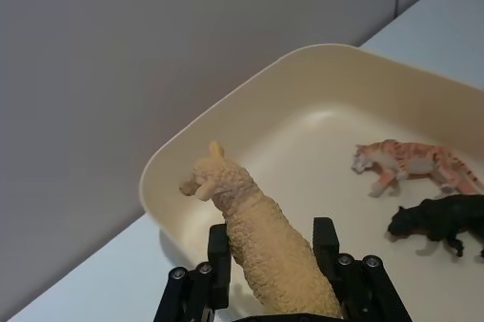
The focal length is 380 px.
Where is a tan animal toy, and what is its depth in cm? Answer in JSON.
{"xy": [284, 277], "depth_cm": 14.9}
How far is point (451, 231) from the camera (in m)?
0.283
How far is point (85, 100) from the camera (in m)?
0.266
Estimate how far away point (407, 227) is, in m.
0.289
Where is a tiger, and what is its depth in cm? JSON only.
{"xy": [400, 160], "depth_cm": 32.5}
